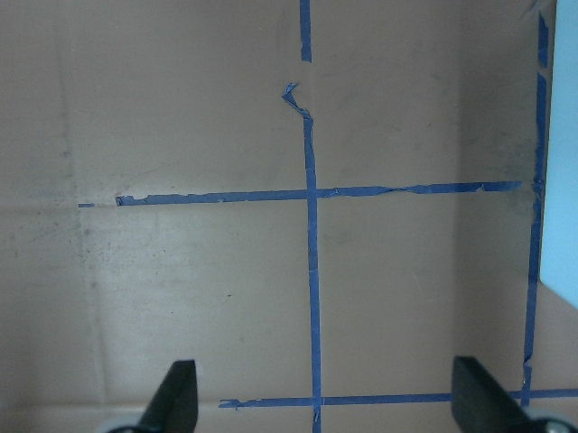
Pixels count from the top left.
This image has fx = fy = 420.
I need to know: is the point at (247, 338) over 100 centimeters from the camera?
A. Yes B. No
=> B
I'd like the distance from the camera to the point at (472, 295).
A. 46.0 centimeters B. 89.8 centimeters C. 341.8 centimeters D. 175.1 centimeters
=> A
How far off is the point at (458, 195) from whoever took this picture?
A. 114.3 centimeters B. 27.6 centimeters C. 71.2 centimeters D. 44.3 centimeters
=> D
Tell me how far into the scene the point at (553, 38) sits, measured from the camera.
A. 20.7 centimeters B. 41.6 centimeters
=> B
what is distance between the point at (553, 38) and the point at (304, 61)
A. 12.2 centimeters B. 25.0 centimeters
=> B
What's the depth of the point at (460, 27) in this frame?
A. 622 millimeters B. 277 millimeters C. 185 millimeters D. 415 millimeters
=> D
